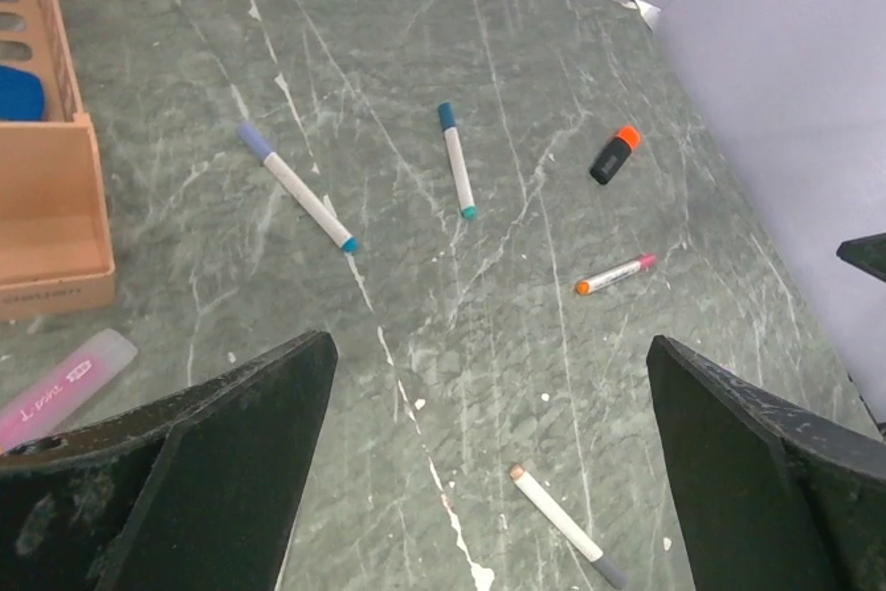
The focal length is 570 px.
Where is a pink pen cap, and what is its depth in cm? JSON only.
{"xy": [52, 399], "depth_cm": 29.0}
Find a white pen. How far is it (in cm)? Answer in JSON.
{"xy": [297, 187], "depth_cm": 42.5}
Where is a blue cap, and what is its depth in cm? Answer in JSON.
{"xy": [445, 106], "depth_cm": 55.0}
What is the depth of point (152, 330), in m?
0.340
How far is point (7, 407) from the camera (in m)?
0.282
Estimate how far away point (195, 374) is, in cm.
34.2
